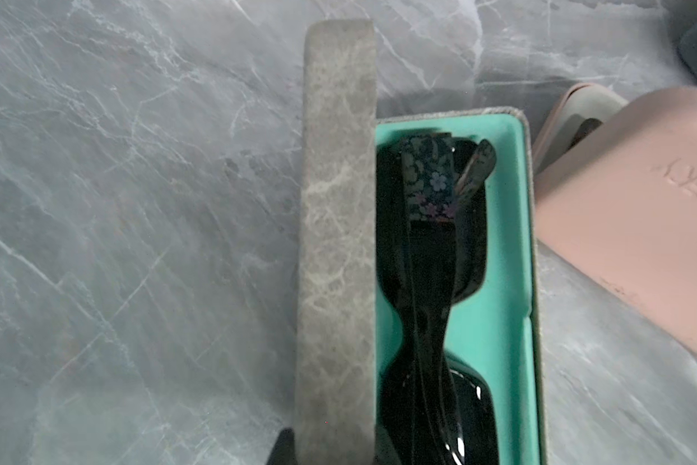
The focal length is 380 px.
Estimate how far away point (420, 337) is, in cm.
12.8
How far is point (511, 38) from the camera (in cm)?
19.0
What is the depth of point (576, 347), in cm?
16.9
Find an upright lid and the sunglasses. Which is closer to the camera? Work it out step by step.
Upright lid: pixel (335, 244), depth ≈ 8.5 cm
Sunglasses: pixel (424, 302), depth ≈ 12.9 cm
Compare the depths: 8.5 < 12.9
Closer to the camera: upright lid
